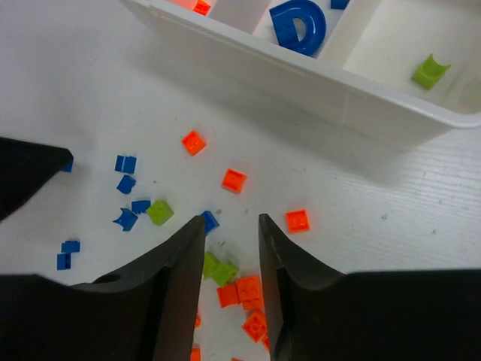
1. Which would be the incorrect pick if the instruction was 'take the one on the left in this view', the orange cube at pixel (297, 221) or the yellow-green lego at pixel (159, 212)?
The orange cube
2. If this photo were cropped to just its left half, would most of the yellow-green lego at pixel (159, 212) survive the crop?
Yes
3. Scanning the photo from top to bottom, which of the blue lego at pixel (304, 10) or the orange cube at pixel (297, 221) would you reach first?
The blue lego
